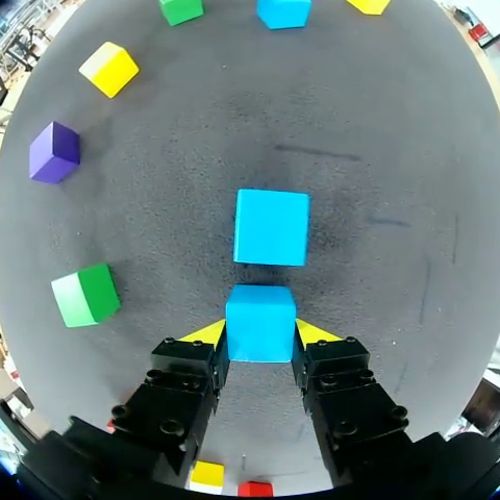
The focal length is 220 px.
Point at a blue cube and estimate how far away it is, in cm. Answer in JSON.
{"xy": [259, 309], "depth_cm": 8.5}
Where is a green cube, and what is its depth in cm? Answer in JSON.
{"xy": [86, 297], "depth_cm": 8.5}
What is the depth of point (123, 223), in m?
0.111
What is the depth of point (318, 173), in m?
0.118
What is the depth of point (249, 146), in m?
0.114
